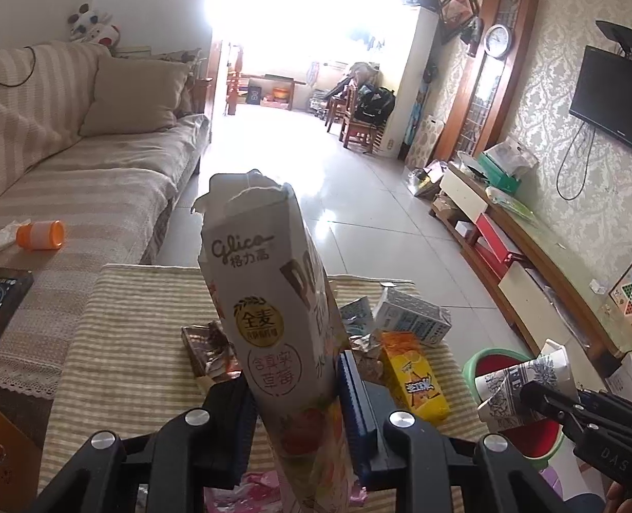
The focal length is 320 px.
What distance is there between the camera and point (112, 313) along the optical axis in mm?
353

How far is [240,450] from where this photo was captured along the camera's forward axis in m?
0.068

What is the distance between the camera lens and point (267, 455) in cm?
26.7

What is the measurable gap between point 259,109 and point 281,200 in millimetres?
4344

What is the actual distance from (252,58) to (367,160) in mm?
2481

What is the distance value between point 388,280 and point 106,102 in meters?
1.432

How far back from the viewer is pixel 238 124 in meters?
2.964

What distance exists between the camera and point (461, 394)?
380mm

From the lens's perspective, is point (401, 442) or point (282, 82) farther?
point (282, 82)

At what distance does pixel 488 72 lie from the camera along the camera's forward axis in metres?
1.820

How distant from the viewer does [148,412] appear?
266mm

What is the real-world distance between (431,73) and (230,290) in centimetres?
331.2

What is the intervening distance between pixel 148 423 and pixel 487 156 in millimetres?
2193

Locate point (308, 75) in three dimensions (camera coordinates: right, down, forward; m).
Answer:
(-0.082, -2.646, 4.065)

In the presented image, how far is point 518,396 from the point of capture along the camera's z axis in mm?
175

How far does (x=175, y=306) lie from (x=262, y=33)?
4.415 m

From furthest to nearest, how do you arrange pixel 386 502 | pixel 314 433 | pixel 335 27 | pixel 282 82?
pixel 282 82 → pixel 335 27 → pixel 386 502 → pixel 314 433

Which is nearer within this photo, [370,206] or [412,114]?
[370,206]

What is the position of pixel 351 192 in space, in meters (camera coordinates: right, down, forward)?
(0.236, -0.430, 2.067)

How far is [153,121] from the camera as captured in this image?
119.4cm

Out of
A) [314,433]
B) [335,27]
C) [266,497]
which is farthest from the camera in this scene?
[335,27]

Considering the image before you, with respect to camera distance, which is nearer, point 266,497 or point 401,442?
point 401,442

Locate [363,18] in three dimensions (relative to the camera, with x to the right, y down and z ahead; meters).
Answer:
(0.611, -2.907, 3.004)
